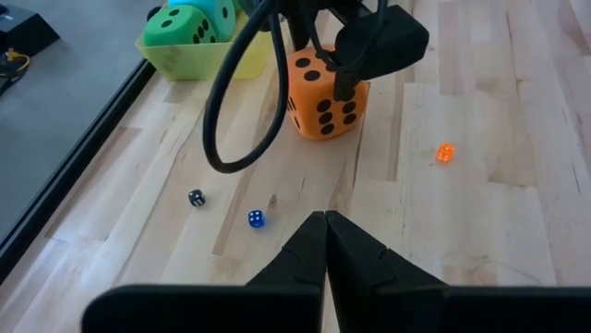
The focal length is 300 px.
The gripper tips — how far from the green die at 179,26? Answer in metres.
0.412 m

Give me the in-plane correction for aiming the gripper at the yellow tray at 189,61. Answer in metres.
left by 0.171 m and up by 0.055 m

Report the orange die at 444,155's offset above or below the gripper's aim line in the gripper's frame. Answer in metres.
down by 0.039 m

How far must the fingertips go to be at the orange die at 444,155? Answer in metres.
0.255 m

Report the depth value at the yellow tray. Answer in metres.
0.439 m

